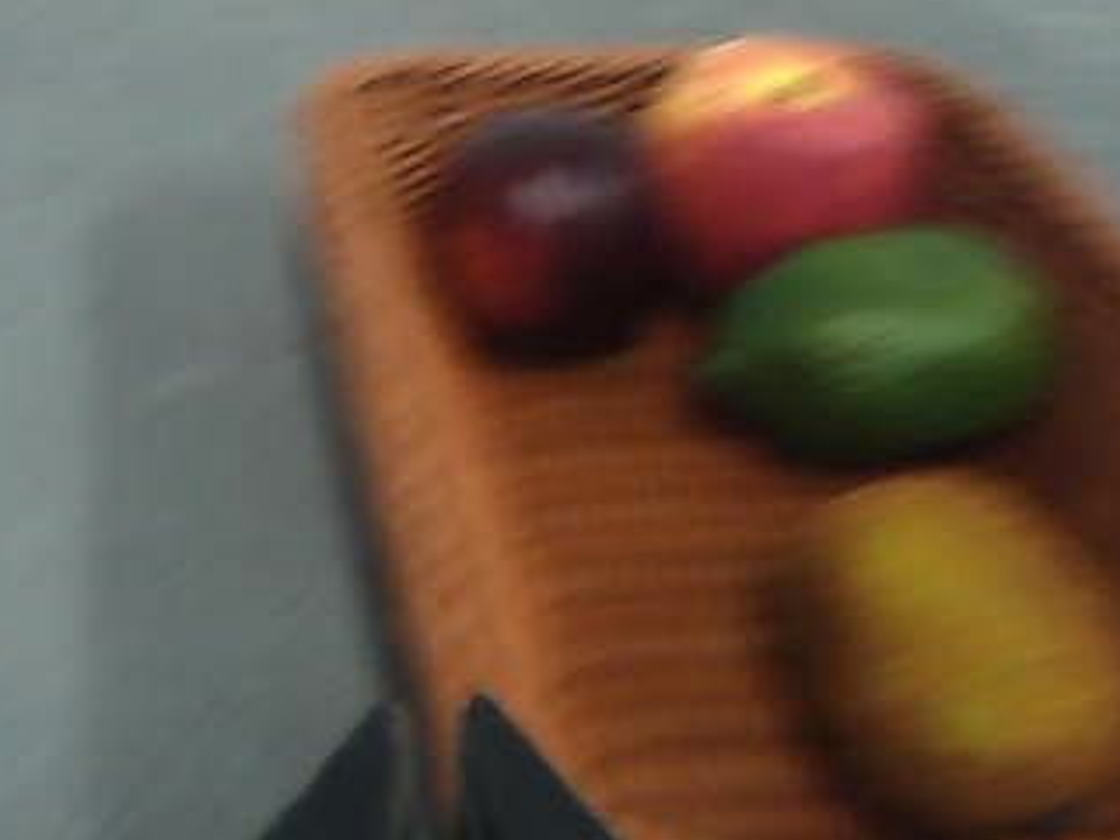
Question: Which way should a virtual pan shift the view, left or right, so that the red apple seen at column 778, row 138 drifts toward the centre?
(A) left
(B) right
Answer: B

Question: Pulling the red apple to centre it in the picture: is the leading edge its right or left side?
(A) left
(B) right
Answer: A

